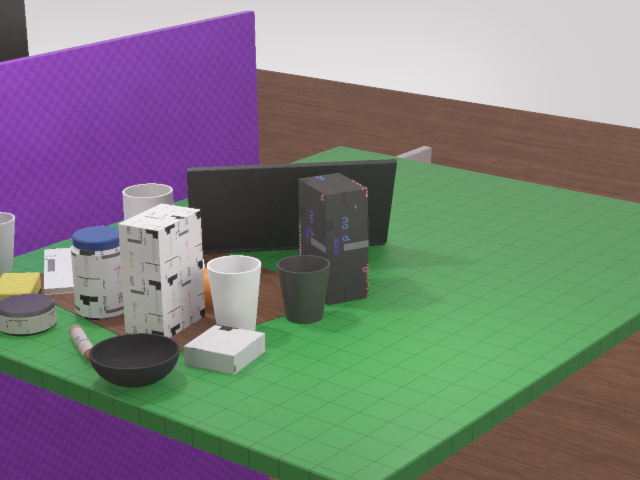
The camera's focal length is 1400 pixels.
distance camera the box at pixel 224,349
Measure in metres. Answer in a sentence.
The scene depth at the box at pixel 224,349 is 1.84 metres.
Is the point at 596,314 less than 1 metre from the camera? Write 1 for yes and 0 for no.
0
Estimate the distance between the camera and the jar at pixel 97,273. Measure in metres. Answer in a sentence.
The jar at pixel 97,273 is at a depth of 1.98 metres.
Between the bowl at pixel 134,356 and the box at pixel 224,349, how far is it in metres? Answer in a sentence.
The box at pixel 224,349 and the bowl at pixel 134,356 are 0.12 metres apart.
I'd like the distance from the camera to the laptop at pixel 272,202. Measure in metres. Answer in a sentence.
From where the picture was taken, the laptop at pixel 272,202 is about 2.19 metres away.
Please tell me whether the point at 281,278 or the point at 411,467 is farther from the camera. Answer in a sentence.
Of the point at 281,278 and the point at 411,467, the one with the larger depth is the point at 281,278.
